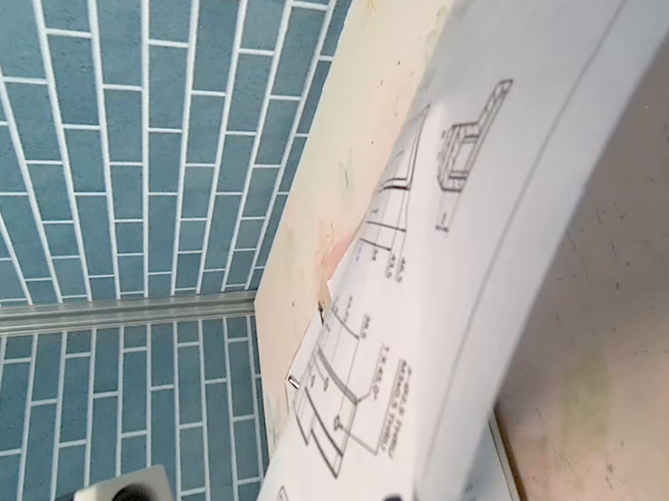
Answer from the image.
Operator: Depth of the spot at column 291, row 220 from the viewer?
Robot: 72.7 cm.
Operator: How far off is the spot at column 43, row 429 from whoever took this picture?
Robot: 91.0 cm.
Operator: Hey, which is nearer the camera, the spot at column 262, row 311 or the spot at column 167, row 93?
Robot: The spot at column 167, row 93.
Operator: Please tell me whether the spot at column 324, row 168 or the spot at column 5, row 364 is farther from the camera.
Robot: The spot at column 5, row 364.
Operator: Please report the distance between the lens and the spot at column 421, row 495.
Robot: 9.0 cm.
